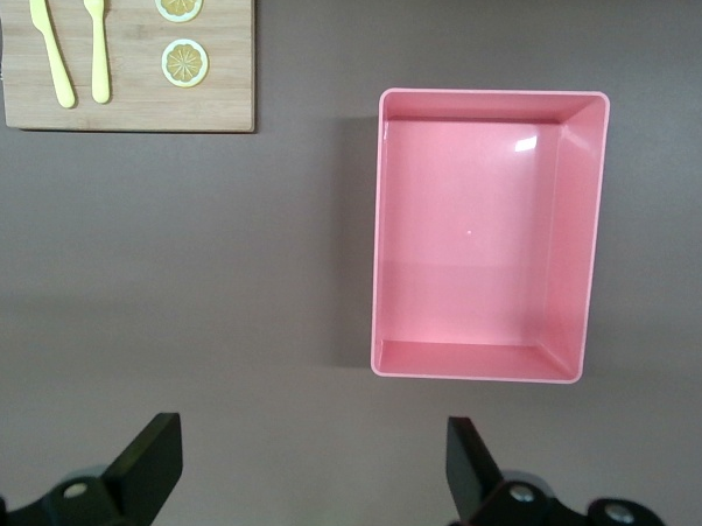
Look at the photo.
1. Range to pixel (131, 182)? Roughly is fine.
around 61 cm
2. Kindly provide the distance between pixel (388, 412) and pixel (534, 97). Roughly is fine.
around 44 cm
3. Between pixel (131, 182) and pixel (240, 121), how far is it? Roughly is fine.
around 17 cm
